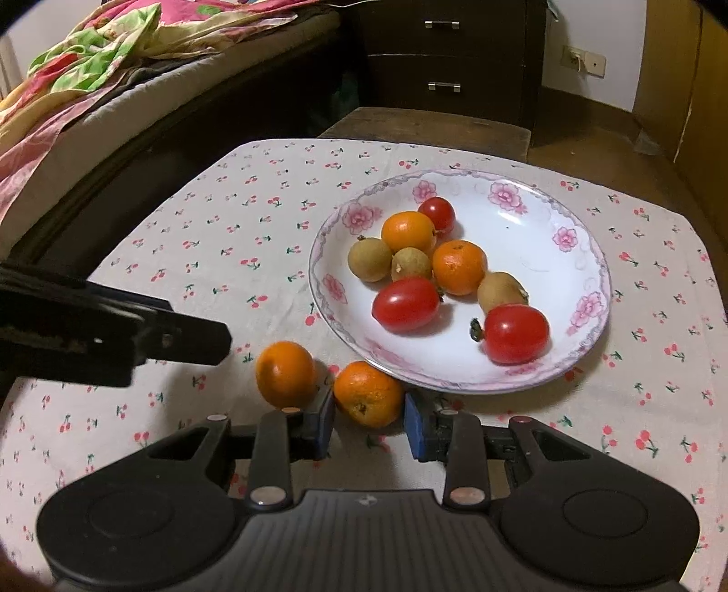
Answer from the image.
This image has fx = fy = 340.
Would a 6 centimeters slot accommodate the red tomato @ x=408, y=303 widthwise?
Yes
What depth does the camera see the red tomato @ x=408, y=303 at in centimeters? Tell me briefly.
Looks like 17.7 centimeters.
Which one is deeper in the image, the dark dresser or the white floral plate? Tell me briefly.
My answer is the dark dresser.
